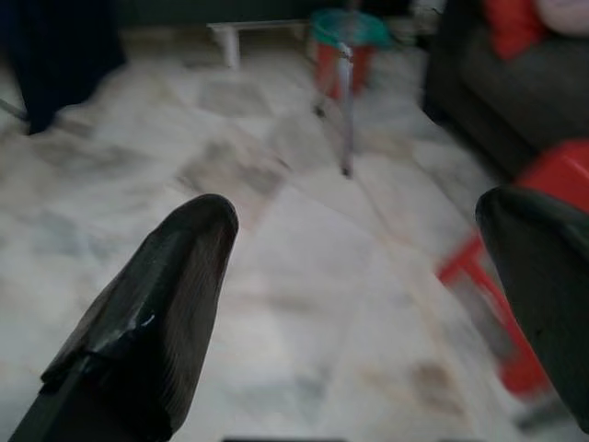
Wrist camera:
### What's the distance to the spot at pixel [17, 267] from the camera position, in centimetres? Answer in JSON.
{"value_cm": 87.8}

### Say the depth of the spot at pixel [521, 409]. (in centimetres) Answer in JSON.
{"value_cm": 81.0}

### How much further from the lens than the spot at pixel [550, 256] is the spot at pixel [512, 73], in centimetres? Answer in JSON.
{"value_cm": 94.2}

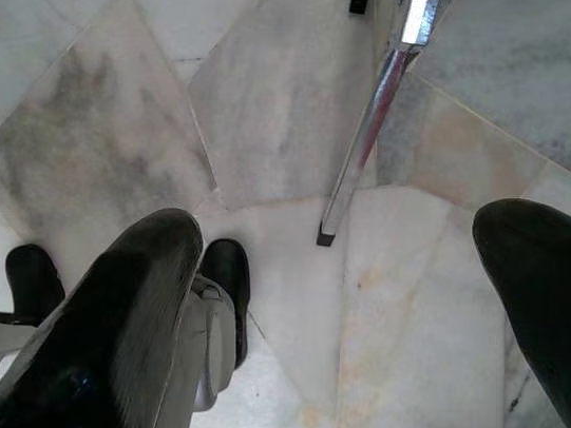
### What's the distance to the spot at pixel [378, 98] from the camera position, in centimetres? Answer in JSON.
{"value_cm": 48.7}

### Say the depth of the spot at pixel [64, 58]. (in centimetres) Answer in JSON.
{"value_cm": 61.1}

### How much further from the lens than the spot at pixel [543, 350] is the spot at pixel [388, 309], in centimetres? Answer in JSON.
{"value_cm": 57.5}

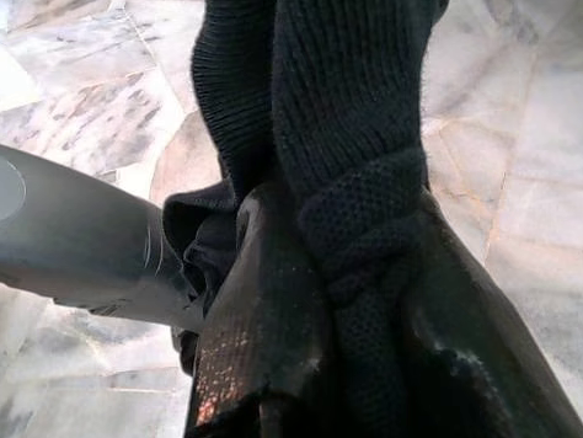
### What's the distance to the spot at pixel [85, 161] from the camera position, in centimetres? Answer in JSON.
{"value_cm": 117.8}

### Say the depth of the spot at pixel [520, 115]. (in centimetres) Answer in JSON.
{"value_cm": 109.1}

### How much further from the lens than the spot at pixel [41, 416] is the spot at pixel [471, 74], in centimetres? Answer in JSON.
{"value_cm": 28.4}

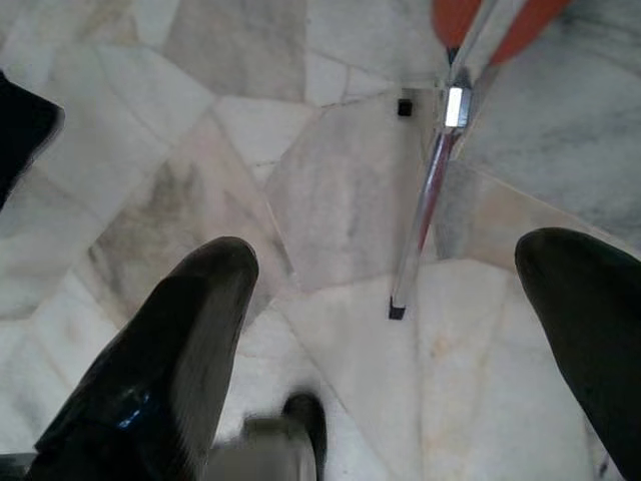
### What's the distance to the spot at pixel [535, 202] from the camera position, in centimetres? Answer in JSON.
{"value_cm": 66.2}

### Say the depth of the spot at pixel [270, 337]. (in centimetres) Answer in JSON.
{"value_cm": 65.7}

